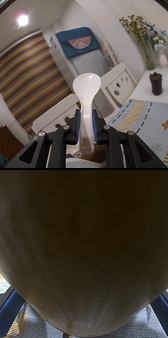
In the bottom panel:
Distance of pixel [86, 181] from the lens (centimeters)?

roughly 3.4 cm

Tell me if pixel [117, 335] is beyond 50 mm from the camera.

yes

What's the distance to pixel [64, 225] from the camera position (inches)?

roughly 1.7 in

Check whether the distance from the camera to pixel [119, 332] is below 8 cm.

no

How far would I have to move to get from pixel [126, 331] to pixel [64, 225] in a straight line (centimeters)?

roughly 10.2 cm

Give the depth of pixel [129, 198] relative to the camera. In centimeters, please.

roughly 3.6 cm

